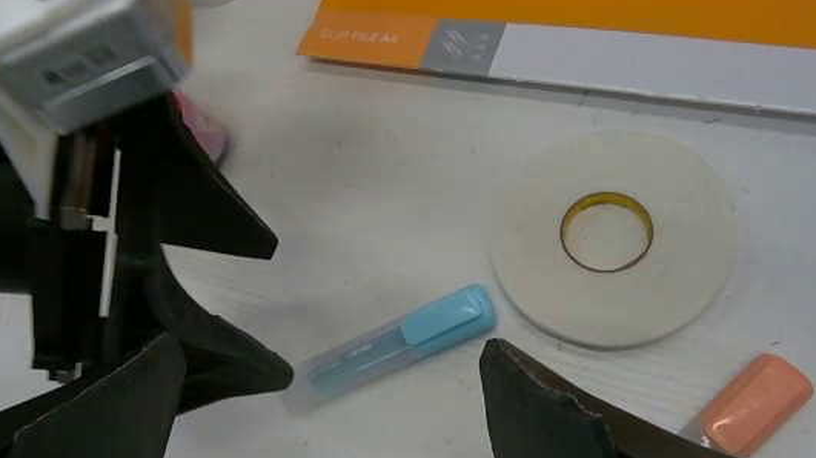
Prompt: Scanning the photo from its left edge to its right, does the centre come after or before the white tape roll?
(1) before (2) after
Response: 1

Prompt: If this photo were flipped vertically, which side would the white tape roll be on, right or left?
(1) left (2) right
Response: 2

